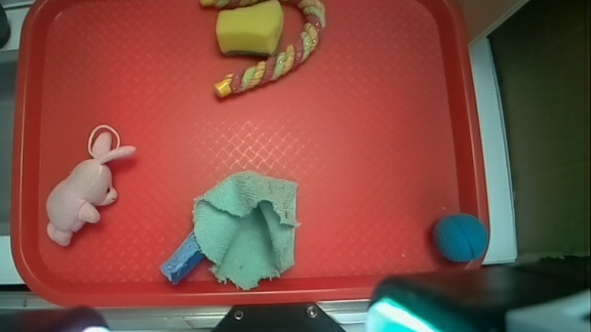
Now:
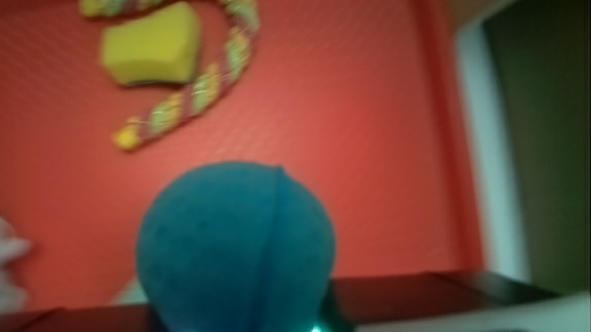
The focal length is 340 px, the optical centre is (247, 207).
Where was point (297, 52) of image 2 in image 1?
[350, 47]
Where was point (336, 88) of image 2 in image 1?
[377, 75]
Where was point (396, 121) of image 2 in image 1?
[420, 103]
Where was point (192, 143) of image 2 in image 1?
[268, 101]
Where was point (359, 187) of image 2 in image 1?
[389, 147]
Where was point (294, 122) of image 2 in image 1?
[344, 95]
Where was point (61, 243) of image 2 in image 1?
[160, 160]
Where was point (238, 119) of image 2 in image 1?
[303, 88]
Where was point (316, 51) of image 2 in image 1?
[364, 48]
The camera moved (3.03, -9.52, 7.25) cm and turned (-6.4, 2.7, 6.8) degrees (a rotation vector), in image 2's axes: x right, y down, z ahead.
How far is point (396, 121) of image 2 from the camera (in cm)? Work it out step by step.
Same point in image 1: (420, 103)
Lens distortion: small
Corrected for the turn = (420, 103) rotated by (6.4, -2.7, -6.8) degrees = (392, 43)
Disparity in y = 43 - 121 = -78 px
Pixels from centre = 43 - 207 = -164 px
Depth = (focal length · move down - pixels from centre · move ahead) / disparity = (340 · (-9.52) - (-164) · 7.25) / (-78) = (-3236.8 - (-1189)) / (-78) = -2047.8 / (-78) = 26.3 cm
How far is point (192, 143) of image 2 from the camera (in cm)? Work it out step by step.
Same point in image 1: (268, 101)
Lens distortion: small
Corrected for the turn = (268, 101) rotated by (6.4, -2.7, -6.8) degrees = (237, 57)
Disparity in y = 57 - 143 = -86 px
Pixels from centre = 57 - 207 = -150 px
Depth = (focal length · move down - pixels from centre · move ahead) / disparity = (340 · (-9.52) - (-150) · 7.25) / (-86) = (-3236.8 - (-1087.5)) / (-86) = -2149.3 / (-86) = 25.0 cm
